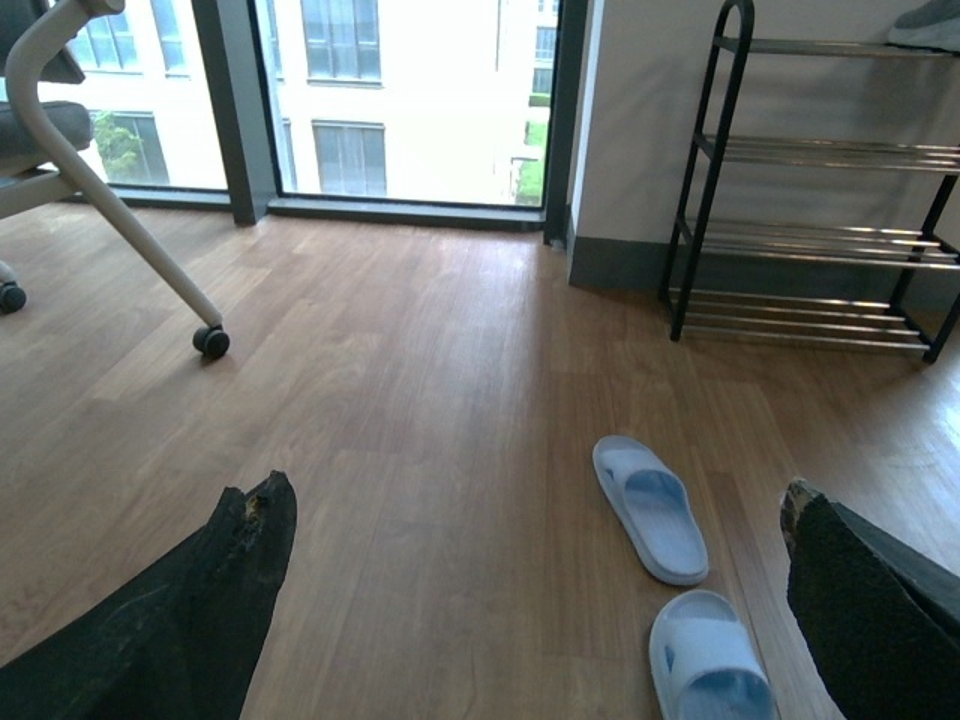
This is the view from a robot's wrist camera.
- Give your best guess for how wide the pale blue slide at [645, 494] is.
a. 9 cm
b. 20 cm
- a.
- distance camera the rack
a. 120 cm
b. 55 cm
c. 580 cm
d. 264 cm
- a.
